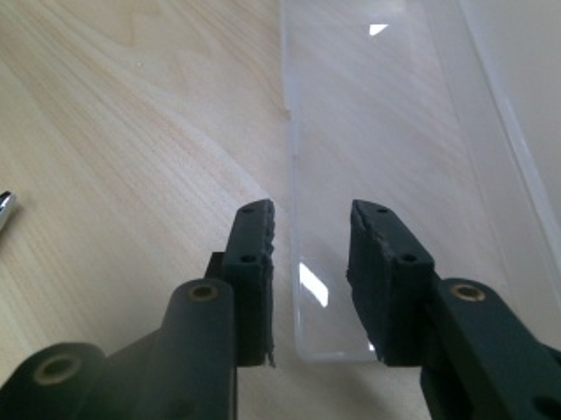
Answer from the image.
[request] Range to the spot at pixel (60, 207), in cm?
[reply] Its depth is about 13.6 centimeters.
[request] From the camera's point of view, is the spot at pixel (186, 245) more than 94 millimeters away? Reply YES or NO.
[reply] YES.
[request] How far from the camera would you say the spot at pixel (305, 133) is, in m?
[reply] The depth is 0.149 meters.
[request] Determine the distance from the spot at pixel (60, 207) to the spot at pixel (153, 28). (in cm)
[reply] 9.7 centimeters or so.
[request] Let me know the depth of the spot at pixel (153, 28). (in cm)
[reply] I'd estimate 17.9 centimeters.
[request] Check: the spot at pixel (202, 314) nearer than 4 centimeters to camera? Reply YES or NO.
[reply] NO.
